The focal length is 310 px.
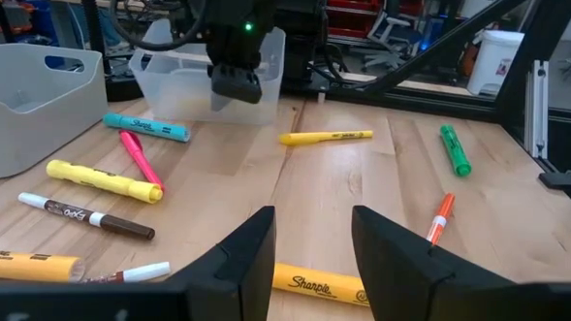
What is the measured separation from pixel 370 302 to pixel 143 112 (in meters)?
0.446

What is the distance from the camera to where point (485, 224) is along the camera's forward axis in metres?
0.305

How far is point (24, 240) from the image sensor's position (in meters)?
0.246

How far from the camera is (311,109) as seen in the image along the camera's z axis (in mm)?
513

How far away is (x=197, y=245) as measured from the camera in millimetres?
255

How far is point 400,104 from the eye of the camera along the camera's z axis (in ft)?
1.769

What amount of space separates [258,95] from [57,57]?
1.057ft

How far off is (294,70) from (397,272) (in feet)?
1.639

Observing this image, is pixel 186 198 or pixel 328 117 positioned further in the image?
pixel 328 117

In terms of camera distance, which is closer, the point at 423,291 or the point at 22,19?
the point at 423,291

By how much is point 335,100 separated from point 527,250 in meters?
0.357

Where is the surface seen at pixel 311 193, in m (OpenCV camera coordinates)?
(0.027, 0.034, 0.326)

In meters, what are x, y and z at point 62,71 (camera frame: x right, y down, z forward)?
(-0.306, -0.122, 0.432)

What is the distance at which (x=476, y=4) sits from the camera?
10.357 feet

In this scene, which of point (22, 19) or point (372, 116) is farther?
point (22, 19)

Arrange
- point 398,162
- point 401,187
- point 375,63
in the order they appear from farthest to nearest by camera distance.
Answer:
point 375,63
point 398,162
point 401,187

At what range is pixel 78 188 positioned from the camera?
304 mm

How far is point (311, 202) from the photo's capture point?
31.4cm

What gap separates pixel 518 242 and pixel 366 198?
0.467 feet

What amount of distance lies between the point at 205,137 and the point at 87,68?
188mm

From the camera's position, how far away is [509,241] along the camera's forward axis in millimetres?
286

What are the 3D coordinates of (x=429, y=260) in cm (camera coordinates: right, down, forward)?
(3.1, 2.2, 6.7)

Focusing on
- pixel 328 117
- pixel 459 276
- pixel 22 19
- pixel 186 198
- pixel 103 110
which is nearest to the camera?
pixel 459 276
